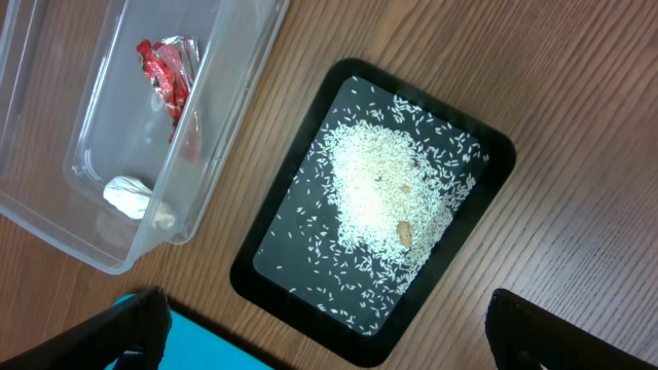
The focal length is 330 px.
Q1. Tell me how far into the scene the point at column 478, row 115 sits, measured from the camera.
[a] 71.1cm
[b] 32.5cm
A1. b

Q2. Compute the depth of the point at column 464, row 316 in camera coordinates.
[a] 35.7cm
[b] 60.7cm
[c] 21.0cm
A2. a

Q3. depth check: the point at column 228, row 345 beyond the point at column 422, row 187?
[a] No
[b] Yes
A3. b

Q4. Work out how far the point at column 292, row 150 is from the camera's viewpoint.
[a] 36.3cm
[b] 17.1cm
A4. a

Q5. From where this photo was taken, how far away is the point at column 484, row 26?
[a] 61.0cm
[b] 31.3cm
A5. b

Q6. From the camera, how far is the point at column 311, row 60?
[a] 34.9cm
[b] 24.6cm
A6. a

